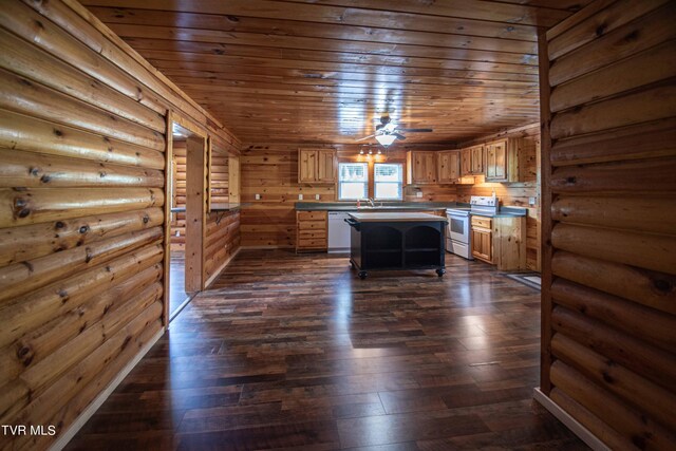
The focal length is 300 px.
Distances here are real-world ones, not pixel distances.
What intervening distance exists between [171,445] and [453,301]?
3033mm

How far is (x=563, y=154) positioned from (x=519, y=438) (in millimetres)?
1541

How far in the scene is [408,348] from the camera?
8.23 ft

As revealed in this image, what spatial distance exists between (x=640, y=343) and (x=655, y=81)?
3.63ft

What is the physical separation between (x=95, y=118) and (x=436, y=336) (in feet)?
9.71

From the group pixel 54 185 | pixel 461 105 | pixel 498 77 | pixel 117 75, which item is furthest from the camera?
pixel 461 105

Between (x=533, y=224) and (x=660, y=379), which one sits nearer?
(x=660, y=379)

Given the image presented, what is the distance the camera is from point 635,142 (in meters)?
1.34

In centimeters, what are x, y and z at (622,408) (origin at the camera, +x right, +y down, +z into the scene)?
(130, 84, 139)

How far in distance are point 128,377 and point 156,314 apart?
0.62 metres

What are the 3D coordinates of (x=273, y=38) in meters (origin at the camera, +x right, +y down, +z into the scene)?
(-0.48, -1.37, 2.24)

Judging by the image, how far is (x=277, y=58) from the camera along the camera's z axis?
2.58m

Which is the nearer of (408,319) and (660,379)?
(660,379)

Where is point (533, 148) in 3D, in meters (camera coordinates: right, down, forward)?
(3.29, -1.30, 5.11)

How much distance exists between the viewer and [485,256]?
545 cm

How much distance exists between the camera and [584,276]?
1578 millimetres

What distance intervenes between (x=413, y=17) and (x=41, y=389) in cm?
285

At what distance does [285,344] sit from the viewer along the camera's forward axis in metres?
2.58

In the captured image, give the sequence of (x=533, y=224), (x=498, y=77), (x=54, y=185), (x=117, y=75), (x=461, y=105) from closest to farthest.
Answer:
(x=54, y=185)
(x=117, y=75)
(x=498, y=77)
(x=461, y=105)
(x=533, y=224)

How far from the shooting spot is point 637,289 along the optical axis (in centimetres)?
132

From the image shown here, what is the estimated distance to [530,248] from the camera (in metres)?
5.09

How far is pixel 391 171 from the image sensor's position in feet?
24.0

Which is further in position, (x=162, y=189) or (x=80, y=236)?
(x=162, y=189)
